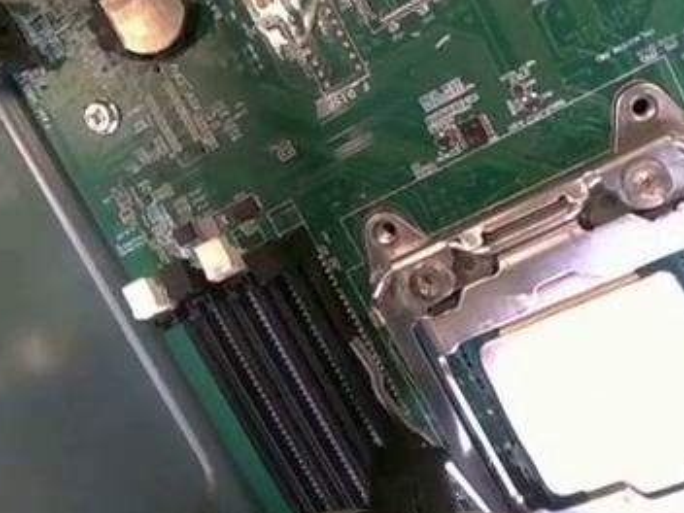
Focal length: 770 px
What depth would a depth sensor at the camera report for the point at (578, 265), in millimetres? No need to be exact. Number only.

147

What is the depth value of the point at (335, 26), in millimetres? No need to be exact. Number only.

154

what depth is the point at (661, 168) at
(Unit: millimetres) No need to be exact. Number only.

139

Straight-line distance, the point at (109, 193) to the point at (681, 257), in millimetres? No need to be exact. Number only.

124

